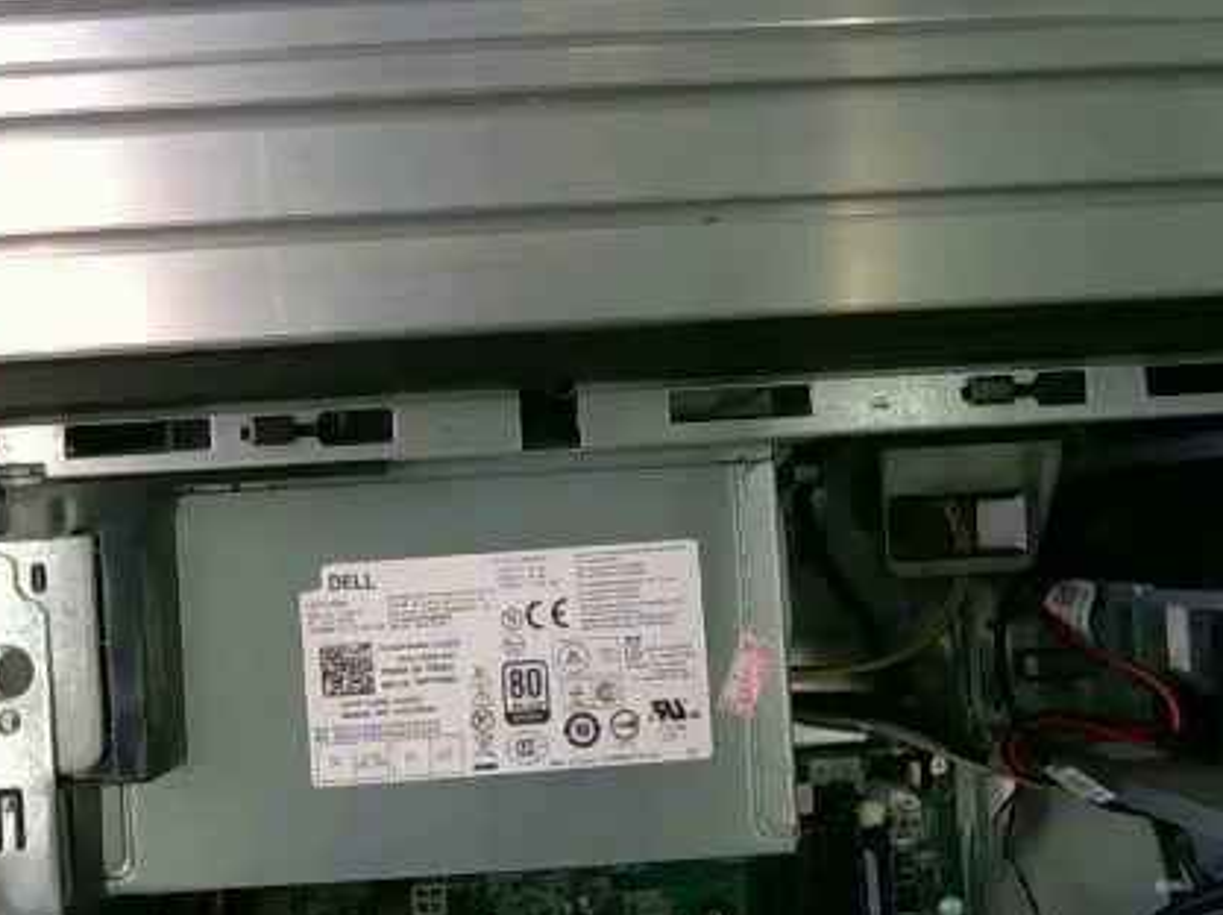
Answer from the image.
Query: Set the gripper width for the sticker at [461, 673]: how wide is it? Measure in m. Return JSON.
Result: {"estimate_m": 0.042}
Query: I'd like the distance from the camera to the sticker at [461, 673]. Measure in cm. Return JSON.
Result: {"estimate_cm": 22.3}
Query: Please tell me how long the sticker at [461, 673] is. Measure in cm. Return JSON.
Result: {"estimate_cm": 7.6}
